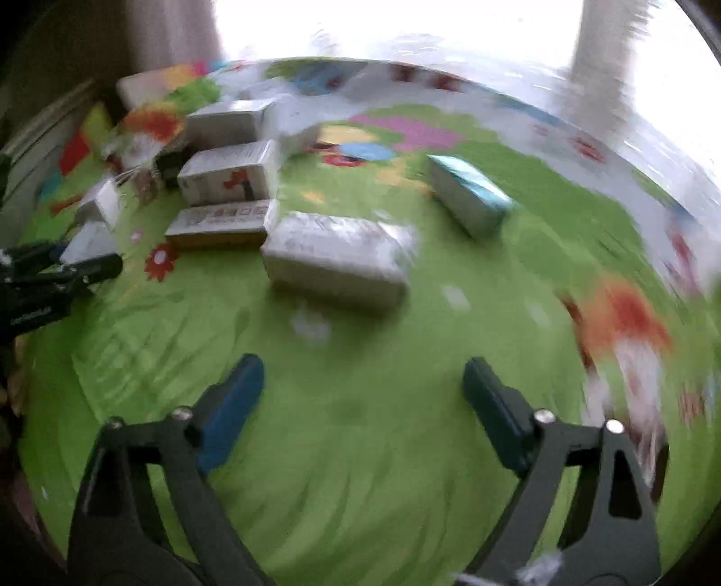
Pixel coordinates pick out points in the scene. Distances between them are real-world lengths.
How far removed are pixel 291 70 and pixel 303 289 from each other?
0.441 meters

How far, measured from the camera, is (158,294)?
0.141 meters

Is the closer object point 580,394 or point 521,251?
point 580,394

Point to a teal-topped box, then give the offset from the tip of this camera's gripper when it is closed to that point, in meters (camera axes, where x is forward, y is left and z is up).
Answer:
[469,194], offset (0.028, -0.064, 0.091)

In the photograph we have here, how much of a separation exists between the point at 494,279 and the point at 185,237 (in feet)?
0.644

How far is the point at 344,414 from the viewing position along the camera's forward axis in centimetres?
10.5

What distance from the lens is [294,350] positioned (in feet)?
0.403

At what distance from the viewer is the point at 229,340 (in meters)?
0.125

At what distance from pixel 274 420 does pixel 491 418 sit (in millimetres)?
86

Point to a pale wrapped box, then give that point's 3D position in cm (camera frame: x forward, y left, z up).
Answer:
(336, 262), at (12.2, 1.2, 0.9)

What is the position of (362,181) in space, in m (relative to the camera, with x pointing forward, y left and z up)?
(0.211, 0.001, 0.080)

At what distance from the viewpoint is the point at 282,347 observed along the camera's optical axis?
12.4cm

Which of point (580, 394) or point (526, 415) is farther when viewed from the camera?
point (580, 394)

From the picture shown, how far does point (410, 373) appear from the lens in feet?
0.382

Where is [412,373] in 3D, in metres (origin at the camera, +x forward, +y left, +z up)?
(0.117, -0.021, -0.040)

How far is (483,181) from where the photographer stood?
0.165m

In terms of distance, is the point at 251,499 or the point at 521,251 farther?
the point at 521,251

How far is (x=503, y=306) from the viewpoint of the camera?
0.138 metres

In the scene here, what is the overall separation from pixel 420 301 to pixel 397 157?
0.522 ft
